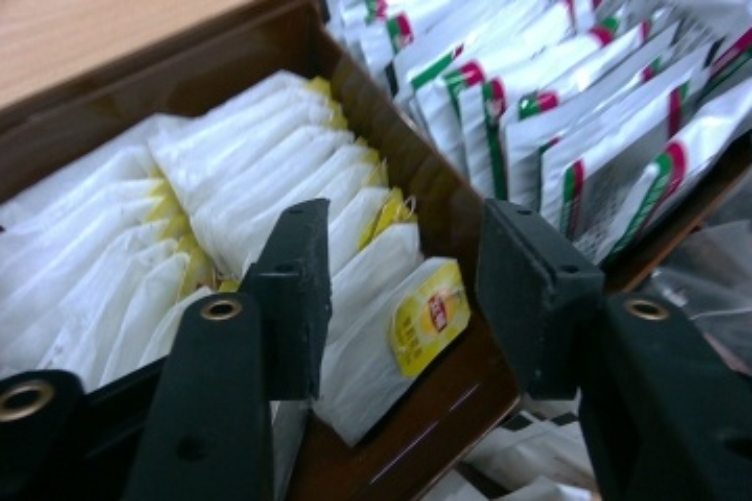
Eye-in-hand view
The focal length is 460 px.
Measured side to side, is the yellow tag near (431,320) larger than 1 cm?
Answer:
yes
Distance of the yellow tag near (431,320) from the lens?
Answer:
around 139 mm
